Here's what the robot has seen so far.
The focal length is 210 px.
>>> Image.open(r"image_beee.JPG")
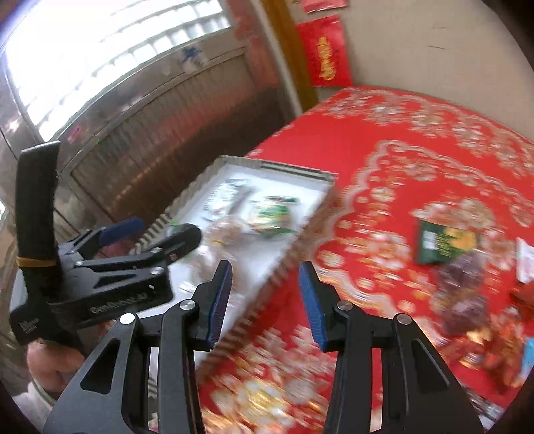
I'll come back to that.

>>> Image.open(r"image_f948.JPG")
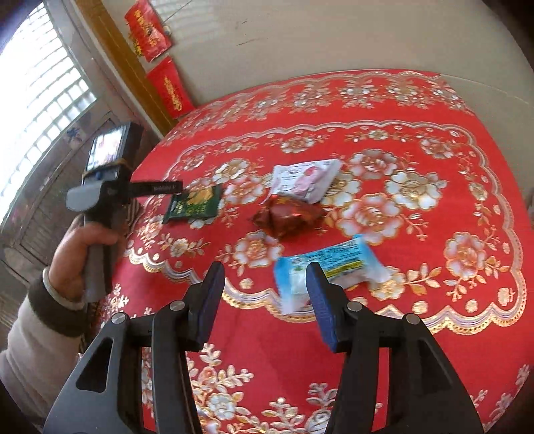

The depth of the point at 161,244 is 26.4 centimeters.
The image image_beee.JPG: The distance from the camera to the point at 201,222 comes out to 31.0 centimeters.
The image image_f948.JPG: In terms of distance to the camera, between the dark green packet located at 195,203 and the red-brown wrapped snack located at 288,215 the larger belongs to the dark green packet.
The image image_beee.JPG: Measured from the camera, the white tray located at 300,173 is 26.8 centimeters away.
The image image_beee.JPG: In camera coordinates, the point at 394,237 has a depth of 19.2 centimeters.
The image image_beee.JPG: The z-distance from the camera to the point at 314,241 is 22.7 centimeters.
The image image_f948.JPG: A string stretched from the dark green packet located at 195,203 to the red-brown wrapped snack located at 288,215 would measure 15.3 centimeters.
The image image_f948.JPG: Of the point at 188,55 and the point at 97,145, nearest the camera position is the point at 97,145.
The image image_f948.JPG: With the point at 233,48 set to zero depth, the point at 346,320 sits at -39.3 centimeters.
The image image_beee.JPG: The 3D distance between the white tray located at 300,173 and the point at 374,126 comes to 21.7 centimeters.
